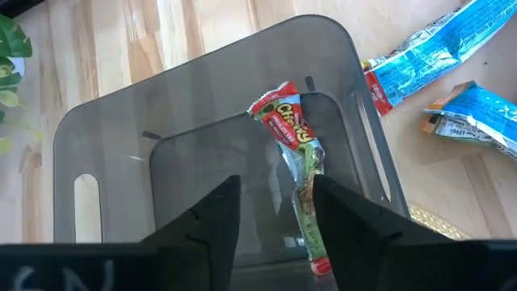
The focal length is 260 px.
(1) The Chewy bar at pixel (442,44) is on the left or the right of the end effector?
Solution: Right
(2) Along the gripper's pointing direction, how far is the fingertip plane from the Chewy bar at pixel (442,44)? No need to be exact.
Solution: Around 3 inches
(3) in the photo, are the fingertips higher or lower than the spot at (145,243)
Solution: Higher
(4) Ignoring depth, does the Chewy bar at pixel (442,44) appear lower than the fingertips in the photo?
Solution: No
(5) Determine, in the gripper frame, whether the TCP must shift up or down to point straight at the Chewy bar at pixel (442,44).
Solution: Up
